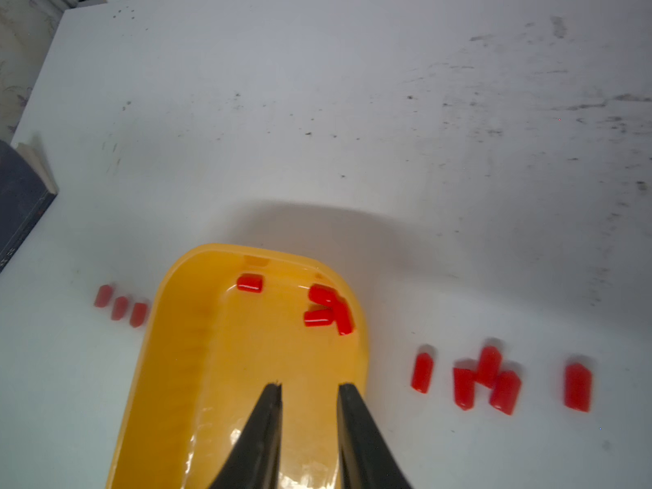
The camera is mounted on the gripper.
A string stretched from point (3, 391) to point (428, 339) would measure 19.6 inches.
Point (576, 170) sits 8.2 inches from the camera.
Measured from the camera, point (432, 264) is 8.5 inches away.
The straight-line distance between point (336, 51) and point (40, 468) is 20.5 inches.
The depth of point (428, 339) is 8.1 inches.
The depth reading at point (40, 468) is 10.7 inches.
